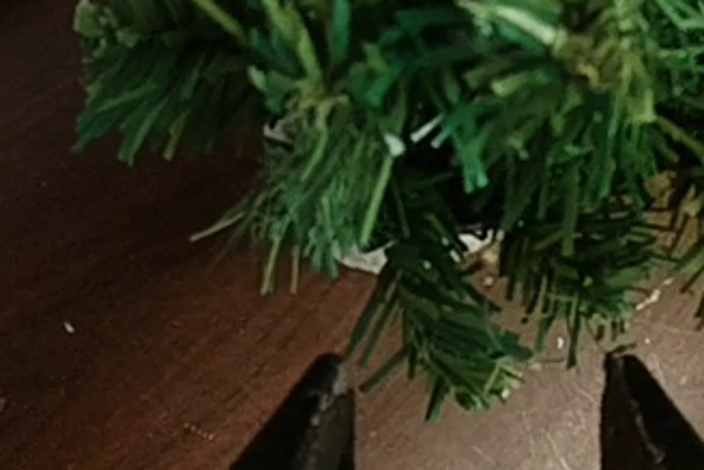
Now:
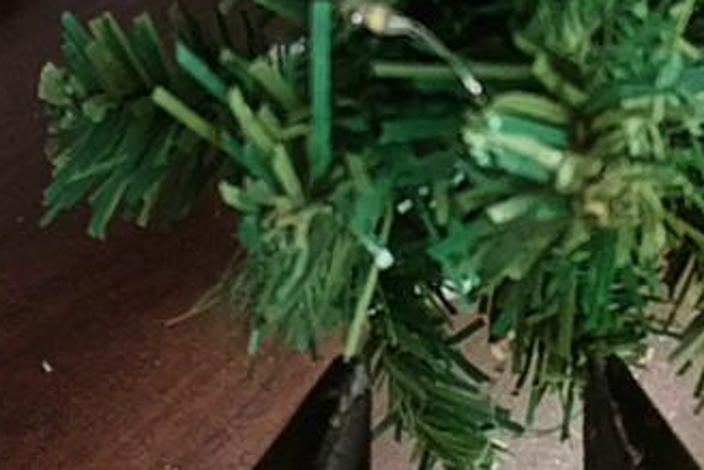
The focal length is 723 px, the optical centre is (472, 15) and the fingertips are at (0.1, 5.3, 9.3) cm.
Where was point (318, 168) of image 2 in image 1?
[338, 54]
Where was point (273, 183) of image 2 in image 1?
[296, 69]
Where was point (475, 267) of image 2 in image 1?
[481, 149]
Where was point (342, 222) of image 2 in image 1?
[358, 110]
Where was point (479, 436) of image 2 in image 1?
[490, 362]
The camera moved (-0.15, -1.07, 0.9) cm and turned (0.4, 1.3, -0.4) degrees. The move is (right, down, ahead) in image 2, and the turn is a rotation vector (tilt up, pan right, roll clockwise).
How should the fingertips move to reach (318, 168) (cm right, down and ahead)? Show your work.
Match in image 1: (338, 54)
Lens distortion: small
With the camera's turn undone = (338, 54) rotated by (-0.4, -1.3, 0.4) degrees = (321, 58)
Parallax in y = 58 - 168 = -110 px
Pixels from centre = 58 - 15 = 43 px
Depth = (focal length * move down - pixels from centre * move ahead) / parallax = (723 * (-1.07) - 43 * 0.9) / (-110) = (-773.61 - 38.7) / (-110) = -812.31 / (-110) = 7.4 cm
Right of the camera = (x - centre x) * depth / focal length = (318 - 472) * 7.4 / 723 = -1.6 cm
Down from the camera = (y - centre y) * depth / focal length = (168 - 15) * 7.4 / 723 = 1.6 cm
Offset = (right, down, depth) - fingertips = (-1.6, 1.6, 7.4) - (0.1, 5.3, 9.3) = (-1.7, -3.7, -1.9) cm
Between the fingers? no
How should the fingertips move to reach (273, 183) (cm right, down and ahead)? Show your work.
Match in image 1: (296, 69)
Lens distortion: small
With the camera's turn undone = (296, 69) rotated by (-0.4, -1.3, 0.4) degrees = (278, 73)
Parallax in y = 73 - 183 = -110 px
Pixels from centre = 73 - 15 = 58 px
Depth = (focal length * move down - pixels from centre * move ahead) / parallax = (723 * (-1.07) - 58 * 0.9) / (-110) = (-773.61 - 52.2) / (-110) = -825.81 / (-110) = 7.5 cm
Right of the camera = (x - centre x) * depth / focal length = (273 - 472) * 7.5 / 723 = -2.1 cm
Down from the camera = (y - centre y) * depth / focal length = (183 - 15) * 7.5 / 723 = 1.7 cm
Offset = (right, down, depth) - fingertips = (-2.1, 1.7, 7.5) - (0.1, 5.3, 9.3) = (-2.2, -3.6, -1.8) cm
Between the fingers? no
